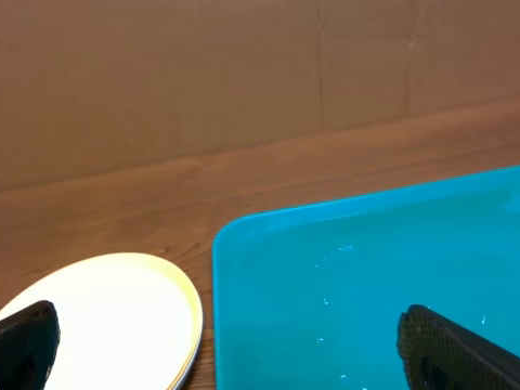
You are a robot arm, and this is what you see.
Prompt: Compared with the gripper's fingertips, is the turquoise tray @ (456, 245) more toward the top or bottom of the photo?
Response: The turquoise tray @ (456, 245) is nearer the top of the photo than the gripper's fingertips.

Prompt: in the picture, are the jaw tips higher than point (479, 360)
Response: Yes.

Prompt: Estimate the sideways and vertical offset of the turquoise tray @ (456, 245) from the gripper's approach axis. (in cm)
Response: Aligning the claw with the turquoise tray @ (456, 245) in the gripper's own frame takes 20.6 cm right and 10.8 cm down.

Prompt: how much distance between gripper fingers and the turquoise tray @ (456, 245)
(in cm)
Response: The turquoise tray @ (456, 245) sits 30.4 cm from the gripper's fingertips.

